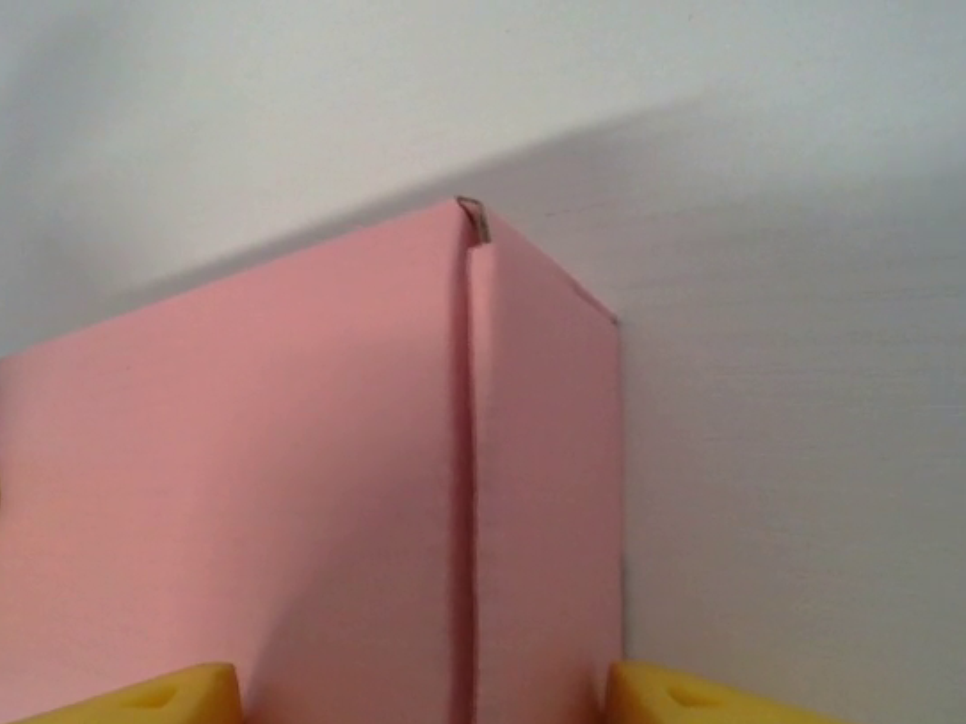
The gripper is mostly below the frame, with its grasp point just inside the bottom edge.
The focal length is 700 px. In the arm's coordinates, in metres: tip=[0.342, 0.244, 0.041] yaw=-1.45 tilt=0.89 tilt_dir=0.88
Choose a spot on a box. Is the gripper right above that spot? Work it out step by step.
Box: at (296, 518)
Going straight down, the gripper lands at: (428, 690)
Gap right in the picture ≈ -0.012 m
Gap up in the picture ≈ 0.024 m
Picture right, in the arm's axes = (cos(yaw), sin(yaw)) = (cos(-1.45), sin(-1.45)) = (0.121, -0.993)
Picture up, in the arm's axes = (-sin(yaw), cos(yaw)) = (0.993, 0.121)
Move = gap right × picture right + gap up × picture up = -0.012 × (0.121, -0.993) + 0.024 × (0.993, 0.121) = (0.022, 0.015) m
Goal = tip + move = (0.342, 0.244) + (0.022, 0.015) = (0.364, 0.259) m
Distance to move = √(0.022² + 0.015²) = 0.027 m
Lined up (within 0.02 m)? 0.027 ≥ 0.02, so no
